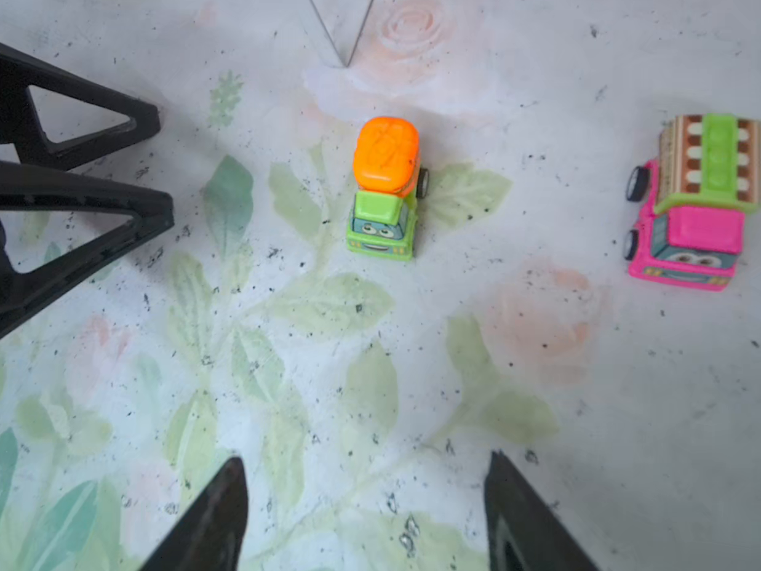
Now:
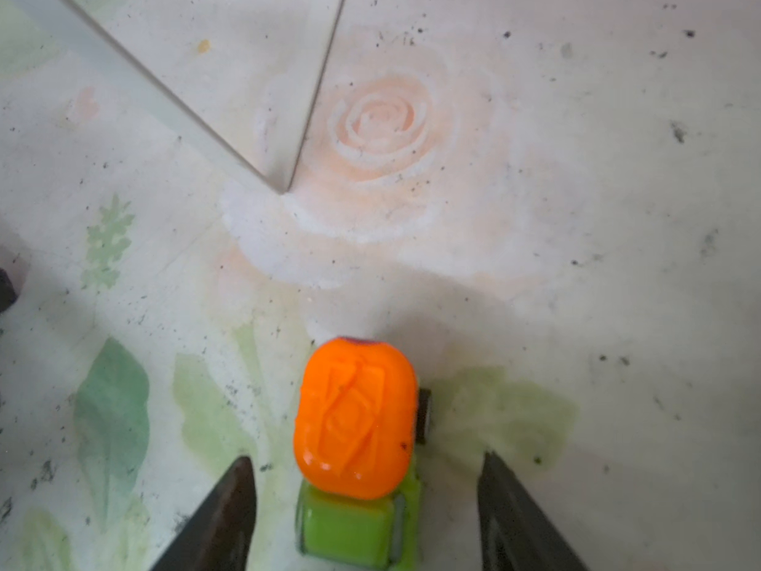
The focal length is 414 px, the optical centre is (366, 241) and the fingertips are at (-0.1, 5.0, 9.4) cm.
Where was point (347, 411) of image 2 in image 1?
[382, 144]
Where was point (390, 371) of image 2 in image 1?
[406, 127]
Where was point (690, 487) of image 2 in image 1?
[568, 218]
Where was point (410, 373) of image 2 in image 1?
[417, 132]
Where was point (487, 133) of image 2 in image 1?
[478, 31]
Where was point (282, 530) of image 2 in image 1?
[334, 252]
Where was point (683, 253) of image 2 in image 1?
[585, 99]
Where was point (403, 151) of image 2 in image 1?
[424, 42]
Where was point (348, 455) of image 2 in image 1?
[382, 163]
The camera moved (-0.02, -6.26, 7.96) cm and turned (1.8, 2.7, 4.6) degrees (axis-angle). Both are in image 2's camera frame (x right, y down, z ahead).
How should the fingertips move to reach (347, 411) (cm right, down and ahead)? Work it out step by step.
In image 1: (382, 144)
Lens distortion: small, but non-square pixels can throw off triangulation
Depth ~ 8.4 cm
Right of the camera ~ -0.4 cm
Down from the camera ~ 3.2 cm
Offset = (right, down, depth) - fingertips = (-0.4, 3.2, 8.4) - (-0.1, 5.0, 9.4) = (-0.3, -1.8, -1.0) cm
Between the fingers? no
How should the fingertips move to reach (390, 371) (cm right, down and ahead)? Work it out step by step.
In image 1: (406, 127)
Lens distortion: small, but non-square pixels can throw off triangulation
Depth ~ 8.5 cm
Right of the camera ~ 0.5 cm
Down from the camera ~ 2.5 cm
Offset = (right, down, depth) - fingertips = (0.5, 2.5, 8.5) - (-0.1, 5.0, 9.4) = (0.6, -2.5, -0.9) cm
Between the fingers? no
